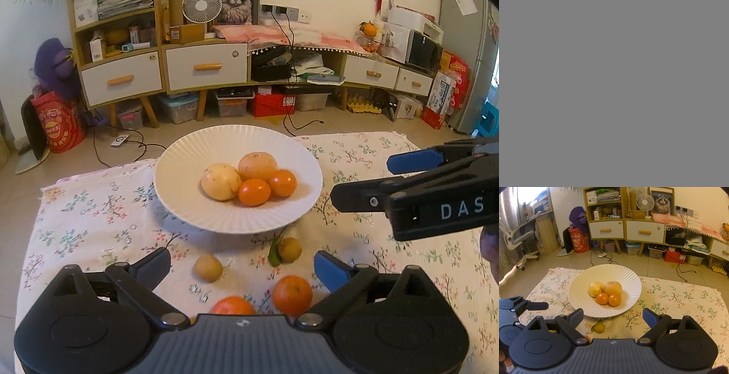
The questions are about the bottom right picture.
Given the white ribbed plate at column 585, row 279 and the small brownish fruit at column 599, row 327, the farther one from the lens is the white ribbed plate.
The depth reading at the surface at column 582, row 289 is 32.7 cm.
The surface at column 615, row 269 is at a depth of 36.8 cm.
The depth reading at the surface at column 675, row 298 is 28.9 cm.
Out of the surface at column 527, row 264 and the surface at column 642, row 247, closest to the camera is the surface at column 642, row 247.
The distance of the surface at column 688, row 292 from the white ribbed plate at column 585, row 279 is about 35.4 cm.
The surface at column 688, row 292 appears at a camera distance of 29.5 cm.
